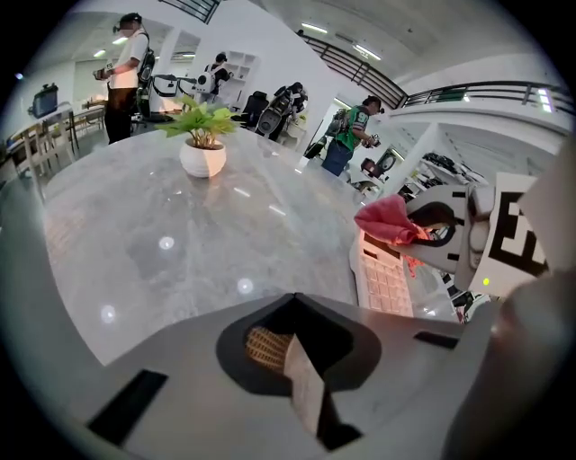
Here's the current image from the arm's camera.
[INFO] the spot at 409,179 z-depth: 188.8 cm
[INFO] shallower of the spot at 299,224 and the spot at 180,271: The spot at 180,271
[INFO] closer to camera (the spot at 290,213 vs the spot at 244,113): The spot at 290,213
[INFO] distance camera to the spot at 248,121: 243.6 cm
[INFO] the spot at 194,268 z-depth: 9.2 cm
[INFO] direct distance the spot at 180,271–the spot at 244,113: 352.6 cm
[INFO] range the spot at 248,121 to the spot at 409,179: 341.4 cm
